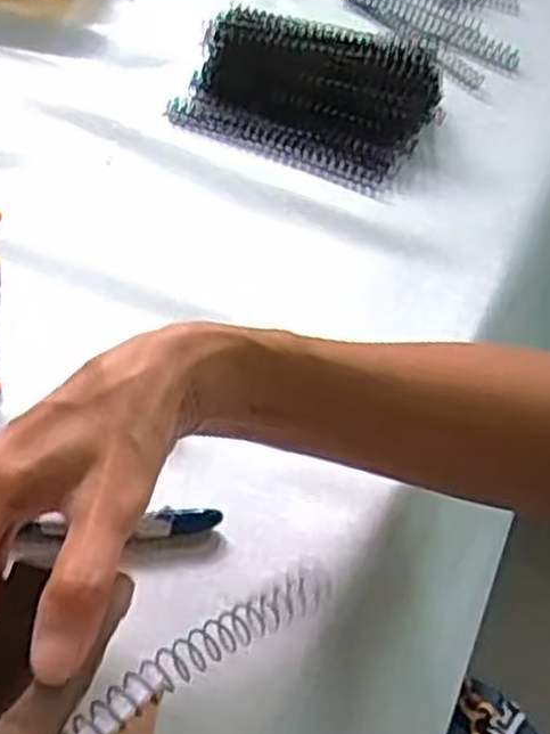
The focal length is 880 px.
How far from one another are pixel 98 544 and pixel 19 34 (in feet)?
1.64

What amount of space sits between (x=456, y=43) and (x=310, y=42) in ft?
0.56

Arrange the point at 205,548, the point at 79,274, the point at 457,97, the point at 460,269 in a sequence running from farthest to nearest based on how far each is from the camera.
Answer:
the point at 457,97 → the point at 460,269 → the point at 79,274 → the point at 205,548

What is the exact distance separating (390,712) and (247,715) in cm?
13.2

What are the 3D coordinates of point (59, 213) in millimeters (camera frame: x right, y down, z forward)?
(-131, -93, 519)

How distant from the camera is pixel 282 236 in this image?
0.54 m

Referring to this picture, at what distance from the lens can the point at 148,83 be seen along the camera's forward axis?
0.62 metres

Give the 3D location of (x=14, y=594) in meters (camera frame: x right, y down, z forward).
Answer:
(-0.104, 0.090, 0.346)

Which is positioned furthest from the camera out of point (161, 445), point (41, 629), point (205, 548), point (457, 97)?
point (457, 97)

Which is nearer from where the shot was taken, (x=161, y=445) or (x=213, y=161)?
(x=161, y=445)

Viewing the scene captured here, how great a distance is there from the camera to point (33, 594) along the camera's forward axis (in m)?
0.34

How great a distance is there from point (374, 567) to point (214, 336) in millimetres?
149

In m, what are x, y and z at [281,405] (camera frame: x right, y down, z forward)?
(0.002, 0.014, 0.343)

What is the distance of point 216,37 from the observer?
0.61 m

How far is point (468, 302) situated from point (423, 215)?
0.07m

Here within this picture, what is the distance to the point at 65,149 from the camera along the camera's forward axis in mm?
563

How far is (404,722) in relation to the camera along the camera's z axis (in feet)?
1.46

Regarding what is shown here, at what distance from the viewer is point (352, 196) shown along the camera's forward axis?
568 mm

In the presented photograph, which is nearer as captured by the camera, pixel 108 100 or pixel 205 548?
pixel 205 548

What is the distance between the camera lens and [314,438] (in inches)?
13.97

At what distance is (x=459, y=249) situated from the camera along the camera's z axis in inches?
21.84

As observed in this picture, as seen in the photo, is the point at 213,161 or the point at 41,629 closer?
the point at 41,629

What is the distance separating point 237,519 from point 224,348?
0.360 feet
